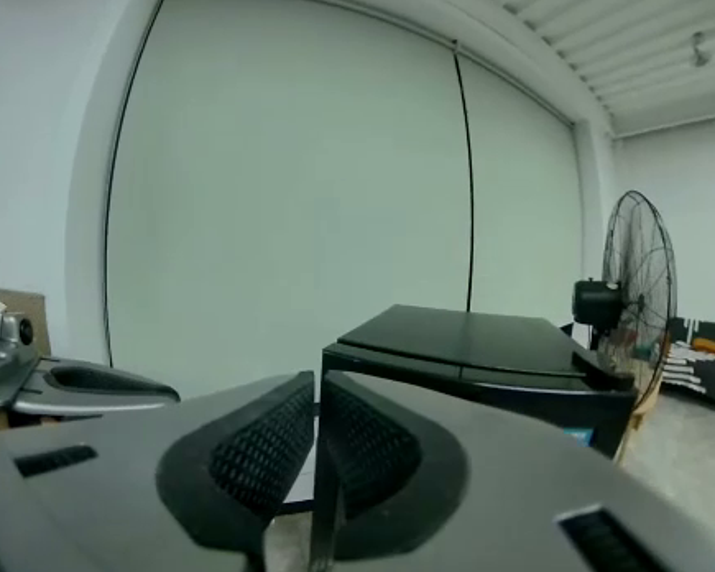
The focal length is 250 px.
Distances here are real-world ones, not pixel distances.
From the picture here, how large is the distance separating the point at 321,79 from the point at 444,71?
844mm

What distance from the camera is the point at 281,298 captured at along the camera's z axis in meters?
0.971

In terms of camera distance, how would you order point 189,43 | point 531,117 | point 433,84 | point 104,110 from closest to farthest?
point 104,110 → point 189,43 → point 433,84 → point 531,117

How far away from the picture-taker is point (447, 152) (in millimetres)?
1226

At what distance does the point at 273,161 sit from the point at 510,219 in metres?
1.476

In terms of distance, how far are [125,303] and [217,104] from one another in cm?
89.2

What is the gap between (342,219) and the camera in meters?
1.031

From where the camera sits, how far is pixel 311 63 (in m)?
0.868

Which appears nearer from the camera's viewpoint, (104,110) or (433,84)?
(104,110)

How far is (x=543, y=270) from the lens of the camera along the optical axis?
1726 millimetres

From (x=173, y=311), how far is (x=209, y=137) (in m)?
0.709

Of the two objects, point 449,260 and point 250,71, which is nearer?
point 250,71

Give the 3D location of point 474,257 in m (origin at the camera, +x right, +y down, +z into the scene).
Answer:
(0.668, -0.152, 1.377)

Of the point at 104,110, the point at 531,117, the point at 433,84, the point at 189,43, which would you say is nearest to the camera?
the point at 104,110

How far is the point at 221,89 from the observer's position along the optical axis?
0.736 metres

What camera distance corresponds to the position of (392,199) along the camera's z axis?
1117mm

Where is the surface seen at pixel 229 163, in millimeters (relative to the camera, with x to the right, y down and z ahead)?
(-492, -473, 809)

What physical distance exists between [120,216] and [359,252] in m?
0.996

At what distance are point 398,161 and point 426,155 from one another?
18.8cm

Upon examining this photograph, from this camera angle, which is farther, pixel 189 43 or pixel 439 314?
pixel 189 43

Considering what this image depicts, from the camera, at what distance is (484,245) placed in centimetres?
140.3

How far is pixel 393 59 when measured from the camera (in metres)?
1.033

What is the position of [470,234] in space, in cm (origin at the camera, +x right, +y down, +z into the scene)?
(64.5, -27.9, 134.9)
